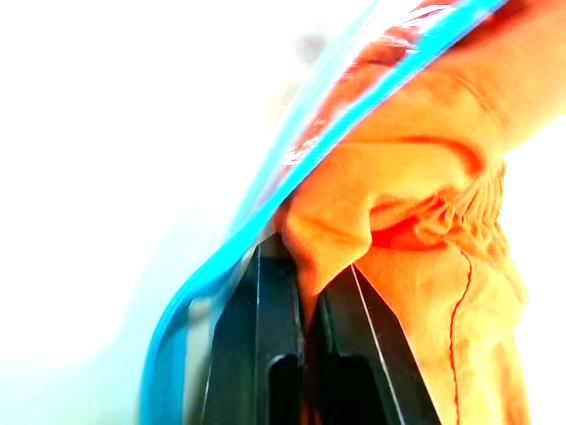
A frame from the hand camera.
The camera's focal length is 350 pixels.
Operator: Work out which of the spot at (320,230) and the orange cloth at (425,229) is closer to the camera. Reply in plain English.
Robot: The spot at (320,230), I think.
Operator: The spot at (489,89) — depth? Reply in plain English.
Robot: Somewhere near 0.079 m.
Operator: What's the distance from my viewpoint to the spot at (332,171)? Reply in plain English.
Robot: It's roughly 0.071 m from the lens.
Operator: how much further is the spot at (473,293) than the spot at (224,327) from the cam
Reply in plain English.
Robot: Around 0.044 m deeper.
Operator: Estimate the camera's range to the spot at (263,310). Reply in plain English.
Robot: Depth: 0.062 m.
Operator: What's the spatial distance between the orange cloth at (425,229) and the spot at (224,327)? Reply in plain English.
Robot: Roughly 0.061 m in a straight line.
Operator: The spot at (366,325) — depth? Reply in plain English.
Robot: About 0.064 m from the camera.
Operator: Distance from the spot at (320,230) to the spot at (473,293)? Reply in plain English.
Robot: ~0.068 m
